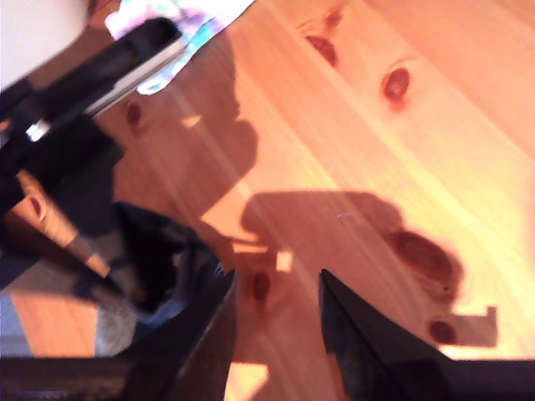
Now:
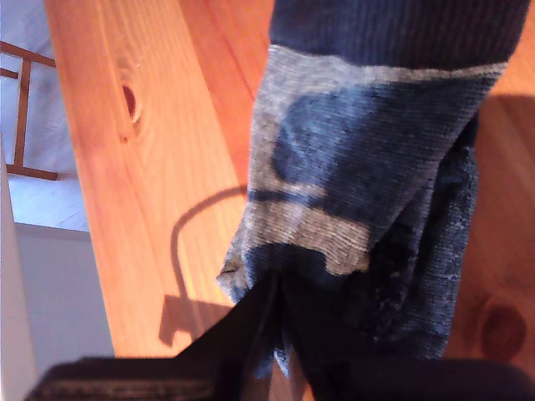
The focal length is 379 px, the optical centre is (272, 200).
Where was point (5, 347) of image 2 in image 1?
out of view
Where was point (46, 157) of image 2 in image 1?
out of view
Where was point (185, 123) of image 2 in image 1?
hidden
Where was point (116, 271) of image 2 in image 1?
[37, 323]
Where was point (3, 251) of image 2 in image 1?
out of view
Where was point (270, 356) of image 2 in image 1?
on the gripper
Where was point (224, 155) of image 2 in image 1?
hidden
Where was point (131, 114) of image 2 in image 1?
[38, 215]
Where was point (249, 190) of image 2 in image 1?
hidden
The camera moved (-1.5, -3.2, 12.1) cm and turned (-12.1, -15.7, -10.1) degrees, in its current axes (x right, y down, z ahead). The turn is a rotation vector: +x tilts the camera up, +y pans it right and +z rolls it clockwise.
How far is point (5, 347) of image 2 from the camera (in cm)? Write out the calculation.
Match in image 1: out of view, so can't triangulate
Estimated depth ≈ 20.4 cm
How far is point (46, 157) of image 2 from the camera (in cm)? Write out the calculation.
Match in image 1: out of view, so can't triangulate
Estimated depth ≈ 137.5 cm
